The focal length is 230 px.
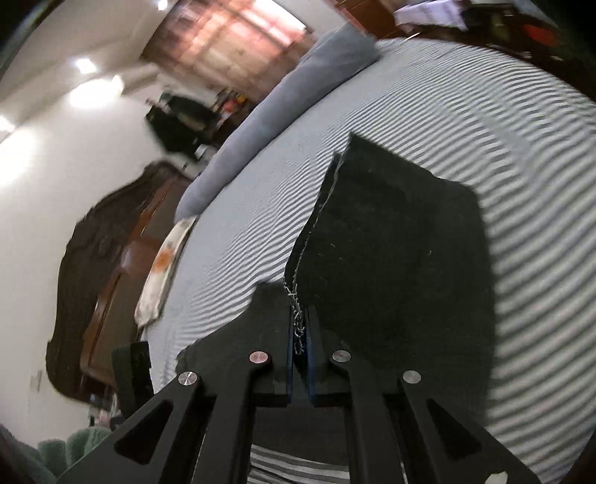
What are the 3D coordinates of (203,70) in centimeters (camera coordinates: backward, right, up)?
(-255.6, -144.9, 289.4)

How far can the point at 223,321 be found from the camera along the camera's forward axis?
1.468 feet

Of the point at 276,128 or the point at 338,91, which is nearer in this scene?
the point at 338,91

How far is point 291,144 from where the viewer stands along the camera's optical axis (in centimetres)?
71.4

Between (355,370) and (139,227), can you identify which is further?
(139,227)

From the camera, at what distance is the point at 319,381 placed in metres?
0.066

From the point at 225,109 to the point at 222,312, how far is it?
3.127 m

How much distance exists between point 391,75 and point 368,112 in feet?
0.721

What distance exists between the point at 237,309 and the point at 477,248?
16.07 inches

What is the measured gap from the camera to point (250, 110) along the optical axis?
2.760 metres

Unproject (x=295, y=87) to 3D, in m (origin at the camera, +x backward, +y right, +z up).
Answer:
(-0.747, 0.002, 0.666)

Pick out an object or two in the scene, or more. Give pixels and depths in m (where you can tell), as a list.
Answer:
- green sleeve [56,454]
- dark wooden headboard [93,261]
- striped sheet [503,130]
- raised pants [391,261]
- small orange-stained pillow [164,261]: 1.031 m
- long grey bolster [279,101]: 0.801 m

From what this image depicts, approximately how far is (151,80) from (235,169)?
3.282 meters

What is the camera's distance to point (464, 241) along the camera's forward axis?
17.8cm

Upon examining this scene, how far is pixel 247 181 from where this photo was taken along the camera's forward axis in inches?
34.24

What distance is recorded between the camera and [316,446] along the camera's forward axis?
17.3cm

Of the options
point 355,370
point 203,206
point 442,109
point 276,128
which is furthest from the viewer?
point 203,206

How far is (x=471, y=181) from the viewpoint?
0.197 m
